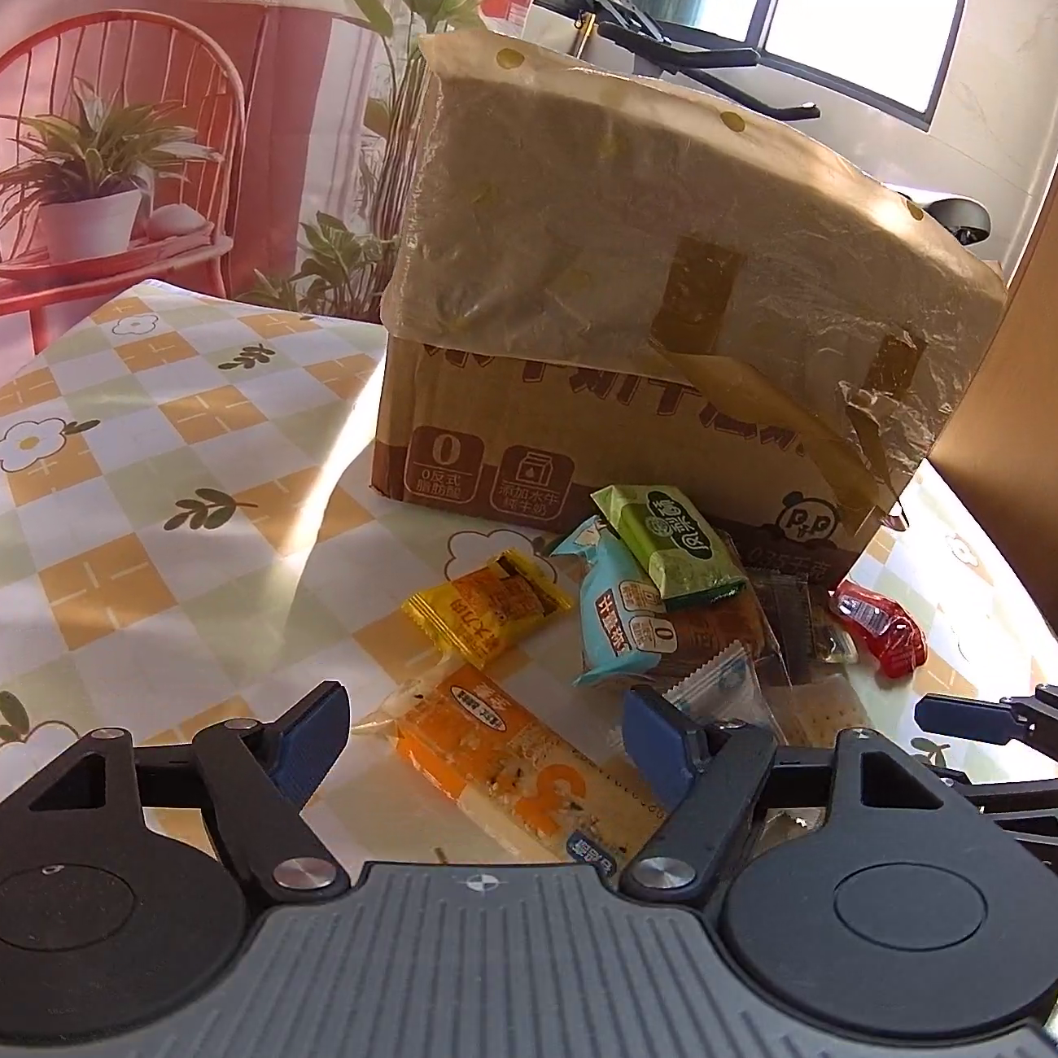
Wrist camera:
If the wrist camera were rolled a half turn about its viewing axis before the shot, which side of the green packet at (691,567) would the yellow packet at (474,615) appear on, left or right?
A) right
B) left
A) right
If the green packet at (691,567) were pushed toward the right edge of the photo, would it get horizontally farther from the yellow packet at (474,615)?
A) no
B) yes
B) yes
